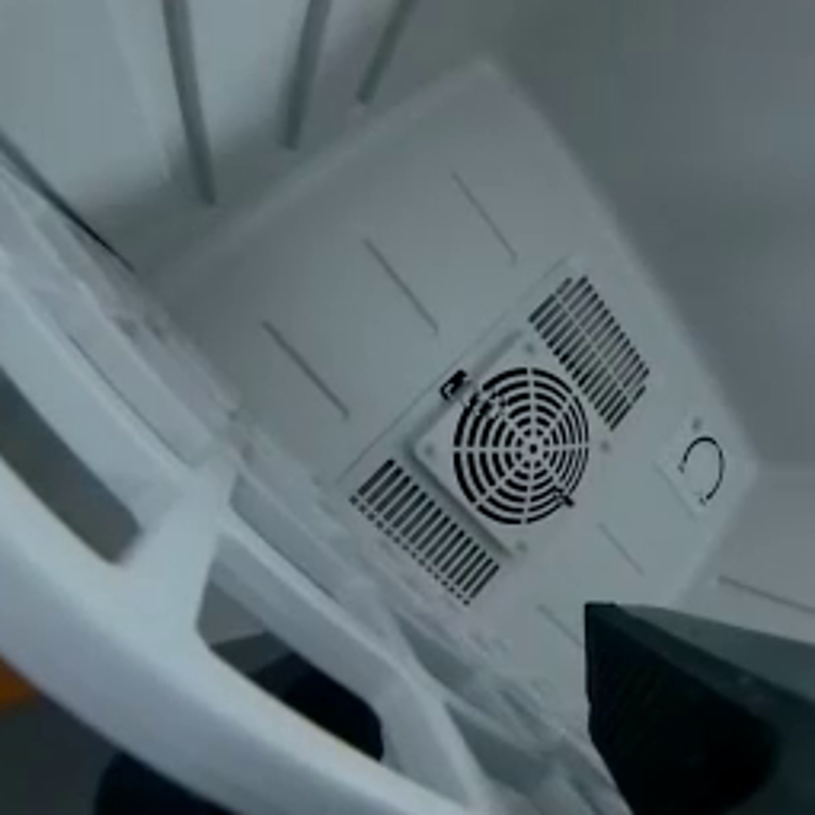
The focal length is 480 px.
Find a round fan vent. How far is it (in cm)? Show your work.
Position in the image: (522, 436)
Edge pixels: (522, 369), (522, 522)
Apparent size = 522 - 369 = 153 px
Real size ≈ 7.8 cm
Distance = focal length * real size / apparent size = 480 * 7.8 / 153 = 24.5 cm
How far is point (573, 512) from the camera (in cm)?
26.0
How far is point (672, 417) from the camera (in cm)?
29.3
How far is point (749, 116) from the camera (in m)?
0.179
